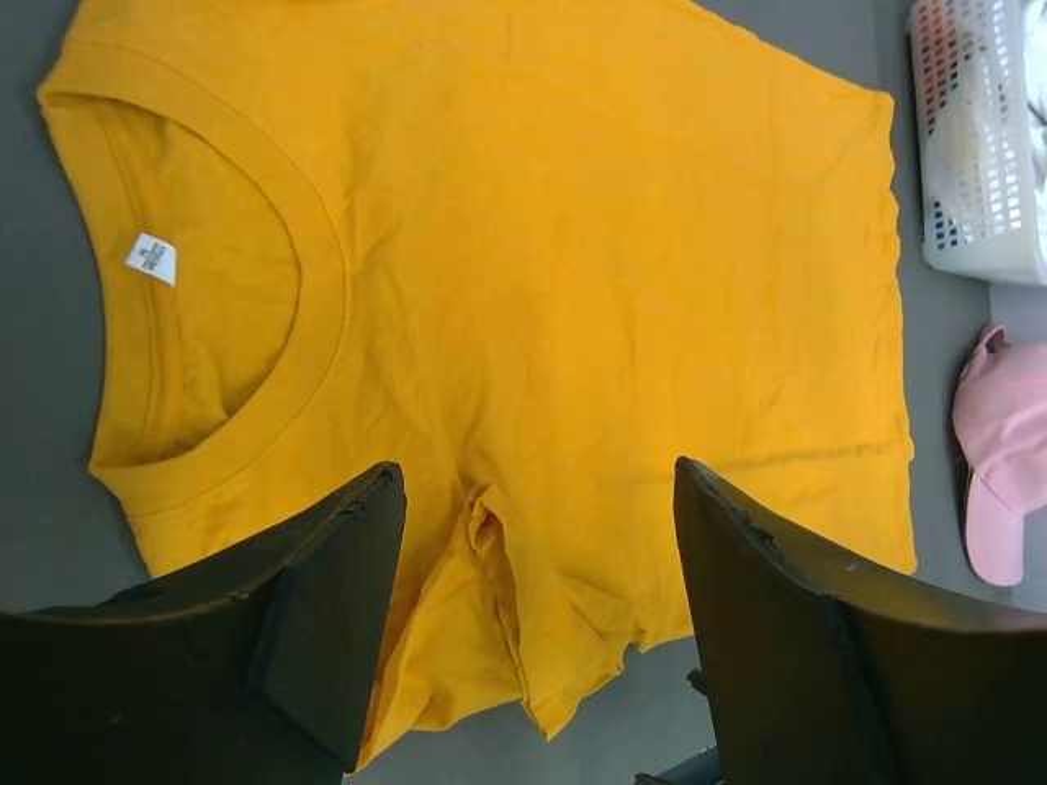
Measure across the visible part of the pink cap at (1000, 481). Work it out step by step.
True span: about 28.6 cm
Opposite edges: (1000, 326), (1000, 584)
Apparent span = 584 - 326 = 258 px
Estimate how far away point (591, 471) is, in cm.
37.3
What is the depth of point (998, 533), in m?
0.666
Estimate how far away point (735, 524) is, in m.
0.101
